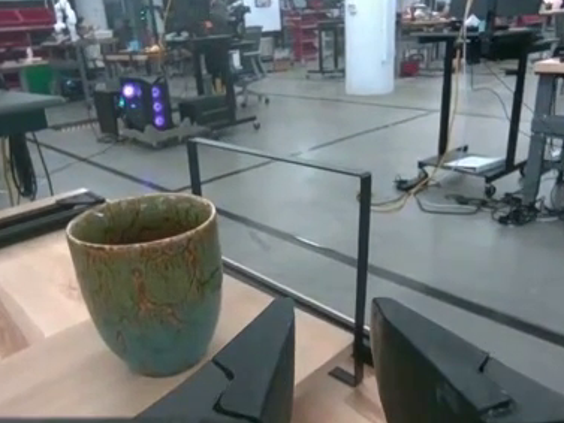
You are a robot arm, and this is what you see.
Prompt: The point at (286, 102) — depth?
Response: Around 18.5 feet.

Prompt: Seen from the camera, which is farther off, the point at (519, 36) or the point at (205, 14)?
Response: The point at (205, 14).

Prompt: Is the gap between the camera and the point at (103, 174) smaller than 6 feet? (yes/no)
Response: No.

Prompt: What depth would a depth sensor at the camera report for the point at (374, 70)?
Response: Around 17.7 feet.

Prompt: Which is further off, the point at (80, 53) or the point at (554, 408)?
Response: The point at (80, 53).

